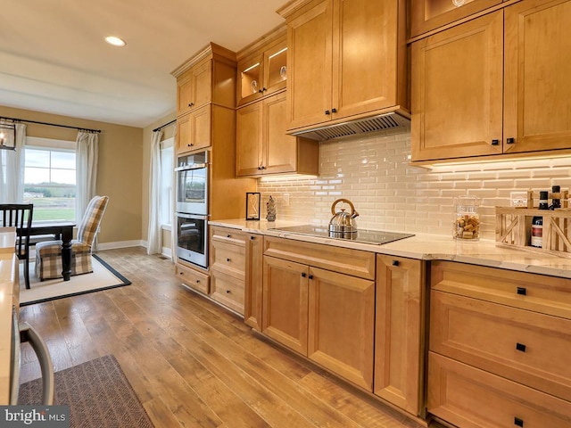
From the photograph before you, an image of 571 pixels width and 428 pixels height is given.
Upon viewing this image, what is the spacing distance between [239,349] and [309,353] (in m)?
0.58

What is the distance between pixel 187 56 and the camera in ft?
10.2

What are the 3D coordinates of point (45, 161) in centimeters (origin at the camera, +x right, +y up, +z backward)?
(-447, 97, -530)

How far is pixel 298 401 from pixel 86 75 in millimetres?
4334

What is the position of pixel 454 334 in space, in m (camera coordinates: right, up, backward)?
(0.83, -0.59, -1.39)

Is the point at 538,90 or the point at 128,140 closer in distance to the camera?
the point at 538,90

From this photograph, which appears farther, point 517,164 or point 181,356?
point 181,356

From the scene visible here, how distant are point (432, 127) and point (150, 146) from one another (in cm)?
574

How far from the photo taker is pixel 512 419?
1.25 metres

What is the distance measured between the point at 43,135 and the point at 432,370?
6738mm

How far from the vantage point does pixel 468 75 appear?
1.58 metres

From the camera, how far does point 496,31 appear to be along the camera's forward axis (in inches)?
58.5

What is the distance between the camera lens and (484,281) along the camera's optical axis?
4.26 ft

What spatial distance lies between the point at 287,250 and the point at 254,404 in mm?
953

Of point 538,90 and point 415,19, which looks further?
point 415,19

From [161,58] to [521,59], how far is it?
322 centimetres

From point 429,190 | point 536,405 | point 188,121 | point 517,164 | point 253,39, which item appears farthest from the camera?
point 188,121

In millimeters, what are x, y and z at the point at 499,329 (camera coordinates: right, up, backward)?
(957, -518, -1271)

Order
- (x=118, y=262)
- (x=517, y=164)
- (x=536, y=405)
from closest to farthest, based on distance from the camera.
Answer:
(x=536, y=405) → (x=517, y=164) → (x=118, y=262)

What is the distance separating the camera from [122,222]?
612cm

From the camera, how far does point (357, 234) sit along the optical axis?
194 centimetres

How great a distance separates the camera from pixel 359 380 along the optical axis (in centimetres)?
166

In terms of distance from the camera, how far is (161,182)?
542 centimetres
